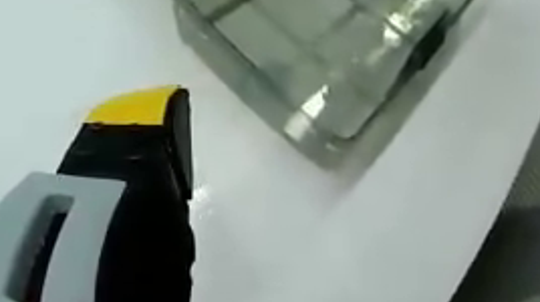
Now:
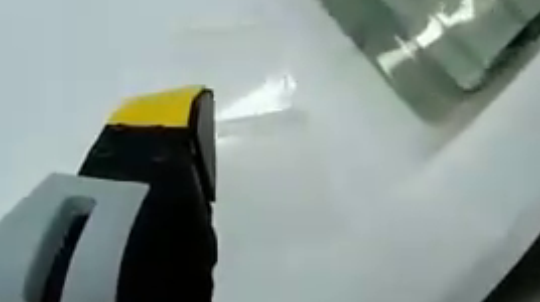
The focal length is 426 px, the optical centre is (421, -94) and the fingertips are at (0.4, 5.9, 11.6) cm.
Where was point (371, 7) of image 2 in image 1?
[243, 64]
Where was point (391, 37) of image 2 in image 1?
[272, 90]
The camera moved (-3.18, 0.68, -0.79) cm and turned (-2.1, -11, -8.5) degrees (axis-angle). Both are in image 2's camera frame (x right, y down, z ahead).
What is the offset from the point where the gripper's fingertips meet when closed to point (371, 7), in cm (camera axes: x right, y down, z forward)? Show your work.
Match in image 1: (243, 64)
Lens distortion: too large to triangulate
Depth by eye ~ 18.0 cm
Right of the camera = (x - centre x) * depth / focal length = (371 - 421) * 18.0 / 426 = -2.1 cm
Down from the camera = (y - centre y) * depth / focal length = (7 - (-94)) * 18.0 / 426 = 4.3 cm
Offset = (right, down, depth) - fingertips = (-2.1, 4.3, 18.0) - (0.4, 5.9, 11.6) = (-2.5, -1.6, 6.4) cm
Between the fingers? no
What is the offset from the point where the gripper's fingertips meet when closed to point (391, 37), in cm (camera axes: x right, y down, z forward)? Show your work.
Match in image 1: (272, 90)
Lens distortion: too large to triangulate
Depth by eye ~ 17.5 cm
Right of the camera ~ -1.2 cm
Down from the camera ~ 5.6 cm
Offset = (right, down, depth) - fingertips = (-1.2, 5.6, 17.5) - (0.4, 5.9, 11.6) = (-1.6, -0.3, 5.9) cm
Between the fingers? no
